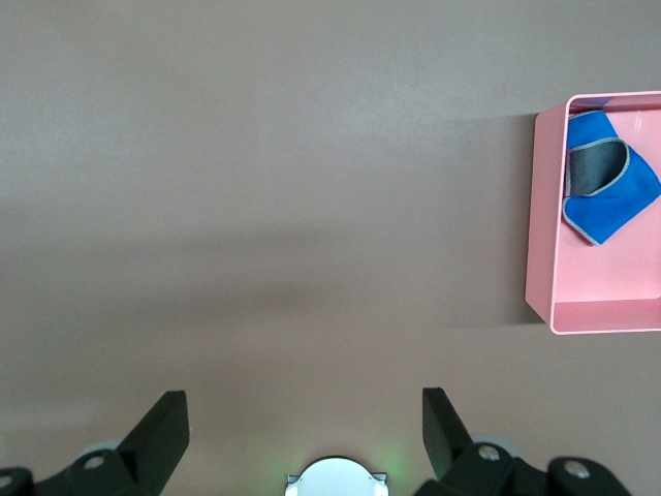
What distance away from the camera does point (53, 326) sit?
27.09 inches

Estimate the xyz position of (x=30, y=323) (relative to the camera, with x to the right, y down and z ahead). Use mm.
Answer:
(-526, 129, 688)

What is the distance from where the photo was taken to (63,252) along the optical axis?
25.97 inches

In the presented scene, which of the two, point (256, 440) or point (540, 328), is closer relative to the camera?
point (540, 328)

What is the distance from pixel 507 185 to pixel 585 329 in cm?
23.8

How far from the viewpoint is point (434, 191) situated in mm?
625

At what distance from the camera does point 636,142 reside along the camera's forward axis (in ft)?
1.964

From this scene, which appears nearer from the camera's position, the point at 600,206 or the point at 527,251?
the point at 600,206

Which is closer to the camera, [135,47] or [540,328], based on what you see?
[135,47]

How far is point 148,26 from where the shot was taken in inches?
22.97

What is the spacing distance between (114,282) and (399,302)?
479mm

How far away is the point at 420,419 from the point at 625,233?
458 millimetres

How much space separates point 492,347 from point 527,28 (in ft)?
1.635

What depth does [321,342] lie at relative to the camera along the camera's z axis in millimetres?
683

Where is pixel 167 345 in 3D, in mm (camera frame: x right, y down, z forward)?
(-287, 167, 691)

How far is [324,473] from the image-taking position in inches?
27.39

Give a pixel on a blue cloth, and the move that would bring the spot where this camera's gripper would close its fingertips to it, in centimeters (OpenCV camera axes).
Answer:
[609,187], offset (40.5, -14.8, 40.0)

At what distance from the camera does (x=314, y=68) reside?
23.26 inches
